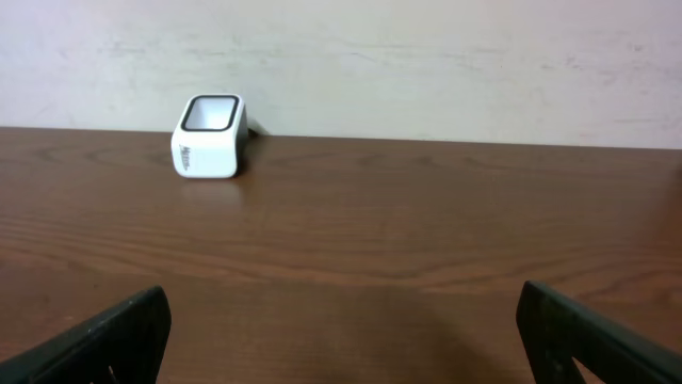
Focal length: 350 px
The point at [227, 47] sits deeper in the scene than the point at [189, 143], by 9.2cm.
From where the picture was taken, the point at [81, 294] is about 30.5cm away.
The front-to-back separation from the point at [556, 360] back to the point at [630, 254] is 27.2cm.
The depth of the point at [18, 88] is 60.6cm.
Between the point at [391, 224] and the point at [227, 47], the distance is 38.5cm.
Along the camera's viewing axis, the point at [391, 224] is 39.7cm out.
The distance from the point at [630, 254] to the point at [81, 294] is 53.6cm.
